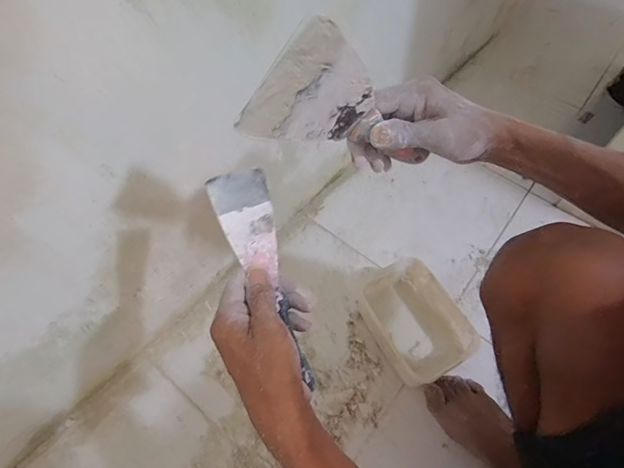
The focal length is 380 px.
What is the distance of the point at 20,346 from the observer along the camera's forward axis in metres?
0.46

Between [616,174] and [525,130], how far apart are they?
8.7cm

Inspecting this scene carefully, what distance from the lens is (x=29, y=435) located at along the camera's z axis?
55.6 centimetres

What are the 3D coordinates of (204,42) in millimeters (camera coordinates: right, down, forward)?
(-111, -201, 405)

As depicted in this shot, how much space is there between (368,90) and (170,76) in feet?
0.74

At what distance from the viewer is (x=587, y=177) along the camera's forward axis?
322 millimetres

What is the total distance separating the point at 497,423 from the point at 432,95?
52.2cm

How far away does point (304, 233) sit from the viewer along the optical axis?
797 millimetres

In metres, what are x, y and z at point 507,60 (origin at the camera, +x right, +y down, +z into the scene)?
(0.613, -0.541, 1.139)

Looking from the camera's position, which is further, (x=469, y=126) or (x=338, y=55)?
(x=469, y=126)

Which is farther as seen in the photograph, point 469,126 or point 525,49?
point 525,49

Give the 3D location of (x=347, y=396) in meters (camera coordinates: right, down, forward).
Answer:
(0.061, 0.268, 0.621)

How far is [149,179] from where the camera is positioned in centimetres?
46.1

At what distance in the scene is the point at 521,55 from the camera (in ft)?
3.72

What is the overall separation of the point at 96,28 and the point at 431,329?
0.63 metres

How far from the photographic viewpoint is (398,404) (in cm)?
61.6

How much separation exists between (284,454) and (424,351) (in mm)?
446

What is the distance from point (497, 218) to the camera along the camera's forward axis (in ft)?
2.70

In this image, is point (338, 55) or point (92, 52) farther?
point (92, 52)

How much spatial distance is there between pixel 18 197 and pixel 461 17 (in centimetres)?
115.0

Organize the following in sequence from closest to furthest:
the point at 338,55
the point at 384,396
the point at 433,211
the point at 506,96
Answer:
1. the point at 338,55
2. the point at 384,396
3. the point at 433,211
4. the point at 506,96

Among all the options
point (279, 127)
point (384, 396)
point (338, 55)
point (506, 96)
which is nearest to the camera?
point (338, 55)

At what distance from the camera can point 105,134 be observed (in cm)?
39.1
